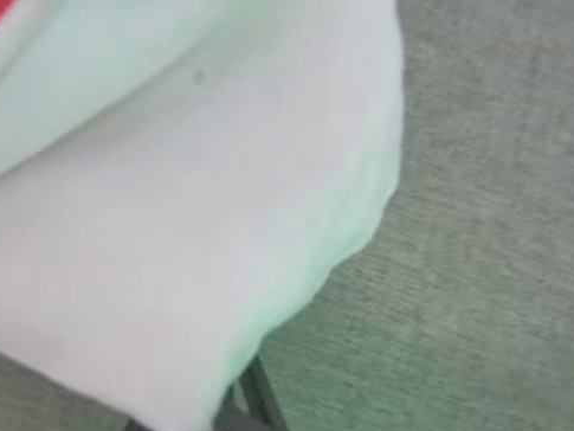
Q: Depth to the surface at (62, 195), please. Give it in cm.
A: 8.9 cm
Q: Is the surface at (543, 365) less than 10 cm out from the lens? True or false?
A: false
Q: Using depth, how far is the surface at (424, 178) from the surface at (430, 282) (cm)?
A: 2.1 cm
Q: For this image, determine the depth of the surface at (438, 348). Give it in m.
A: 0.121 m
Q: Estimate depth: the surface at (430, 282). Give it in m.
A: 0.122 m
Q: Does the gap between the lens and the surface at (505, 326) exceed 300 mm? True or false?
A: false
